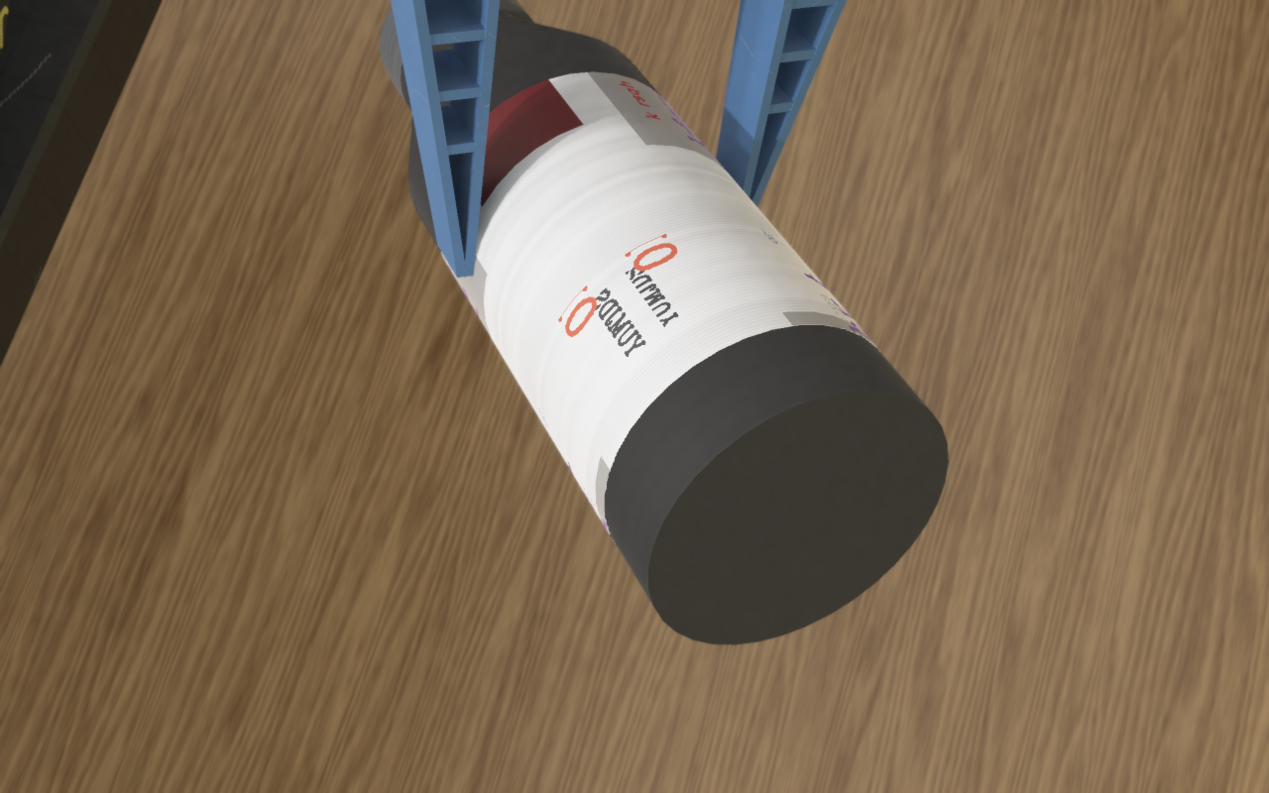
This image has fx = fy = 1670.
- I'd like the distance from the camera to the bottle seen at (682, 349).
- 0.233 m
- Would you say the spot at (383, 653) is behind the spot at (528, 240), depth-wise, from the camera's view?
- Yes
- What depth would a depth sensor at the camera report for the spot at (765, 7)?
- 0.270 m
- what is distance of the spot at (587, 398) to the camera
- 0.242 m
